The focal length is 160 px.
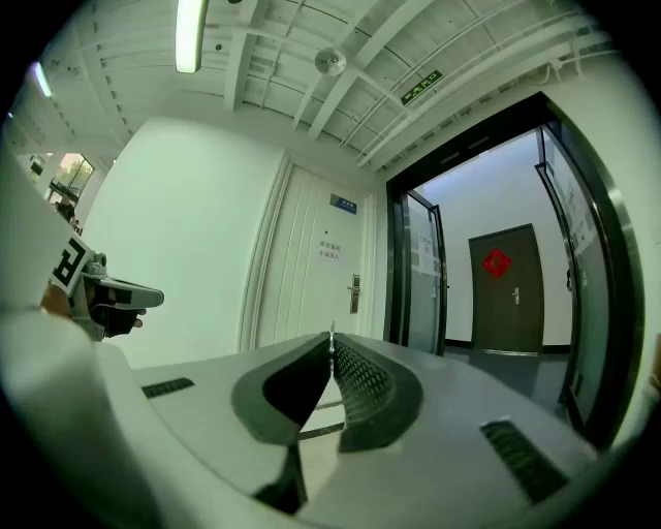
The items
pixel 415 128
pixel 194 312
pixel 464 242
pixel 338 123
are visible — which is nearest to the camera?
pixel 194 312

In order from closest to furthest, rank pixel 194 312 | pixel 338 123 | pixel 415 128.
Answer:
1. pixel 194 312
2. pixel 415 128
3. pixel 338 123

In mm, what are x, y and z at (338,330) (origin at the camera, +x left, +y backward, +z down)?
(-52, -1189, 552)

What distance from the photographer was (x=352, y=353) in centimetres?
8.3

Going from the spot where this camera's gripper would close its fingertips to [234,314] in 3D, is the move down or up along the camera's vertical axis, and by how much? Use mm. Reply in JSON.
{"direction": "down", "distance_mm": 269}

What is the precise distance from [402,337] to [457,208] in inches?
134.01

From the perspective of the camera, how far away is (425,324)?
141.3cm

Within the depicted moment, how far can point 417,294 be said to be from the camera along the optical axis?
4.632ft

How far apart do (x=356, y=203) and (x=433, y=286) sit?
4.108ft

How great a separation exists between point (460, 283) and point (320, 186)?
3.35 meters

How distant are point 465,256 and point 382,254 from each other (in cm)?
260.8

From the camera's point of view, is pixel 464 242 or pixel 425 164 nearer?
pixel 425 164

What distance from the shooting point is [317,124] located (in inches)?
46.74

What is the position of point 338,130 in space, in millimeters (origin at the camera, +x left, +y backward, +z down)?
(-69, -1368, -1384)

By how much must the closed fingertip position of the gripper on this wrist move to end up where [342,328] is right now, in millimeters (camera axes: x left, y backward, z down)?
(-94, -1102, 490)

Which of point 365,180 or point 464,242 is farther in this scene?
point 464,242

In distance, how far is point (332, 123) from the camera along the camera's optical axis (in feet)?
4.23

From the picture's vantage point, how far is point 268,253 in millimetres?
1004

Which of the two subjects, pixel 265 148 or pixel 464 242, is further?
pixel 464 242

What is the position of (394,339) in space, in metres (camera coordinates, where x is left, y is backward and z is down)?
(-0.570, -1.285, 0.715)

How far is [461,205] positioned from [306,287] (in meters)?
3.87

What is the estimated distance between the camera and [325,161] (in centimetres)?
135.8

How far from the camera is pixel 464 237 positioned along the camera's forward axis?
2757 millimetres

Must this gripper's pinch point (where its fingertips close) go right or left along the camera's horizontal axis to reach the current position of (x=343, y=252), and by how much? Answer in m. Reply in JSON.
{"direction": "right", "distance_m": 0.107}

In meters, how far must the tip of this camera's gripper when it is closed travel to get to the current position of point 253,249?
0.98

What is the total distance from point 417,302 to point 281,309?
125.4 centimetres

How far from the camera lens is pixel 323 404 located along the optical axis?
98.6cm
